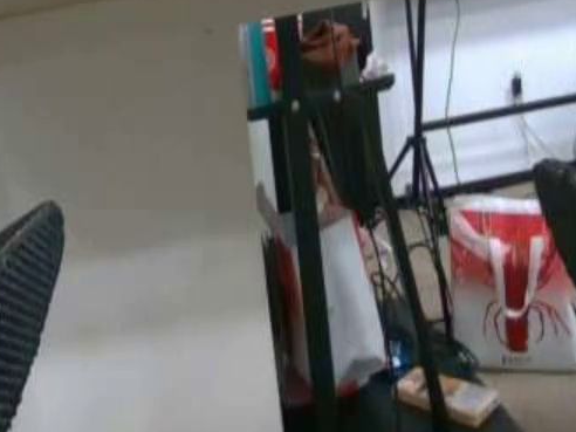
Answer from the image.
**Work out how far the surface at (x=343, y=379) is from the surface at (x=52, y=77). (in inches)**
27.7 in.

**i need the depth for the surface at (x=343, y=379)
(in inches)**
46.1 in.

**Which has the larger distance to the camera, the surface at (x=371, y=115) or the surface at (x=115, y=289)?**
The surface at (x=371, y=115).

